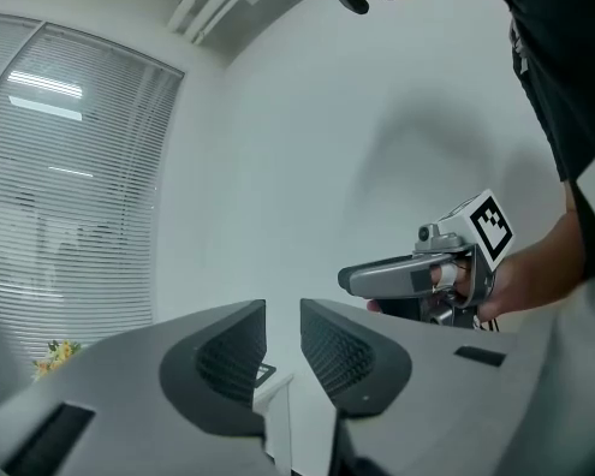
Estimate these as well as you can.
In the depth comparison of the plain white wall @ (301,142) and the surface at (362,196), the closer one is the surface at (362,196).
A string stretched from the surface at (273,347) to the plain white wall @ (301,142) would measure 82.0 centimeters.
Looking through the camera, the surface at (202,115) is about 97.5 centimeters away.
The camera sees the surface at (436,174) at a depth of 38.4 centimeters.
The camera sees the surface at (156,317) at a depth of 77.3 centimeters.
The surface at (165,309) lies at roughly 81.2 centimeters from the camera.
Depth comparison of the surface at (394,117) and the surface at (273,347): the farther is the surface at (273,347).
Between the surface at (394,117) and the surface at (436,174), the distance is 21.8 centimeters.
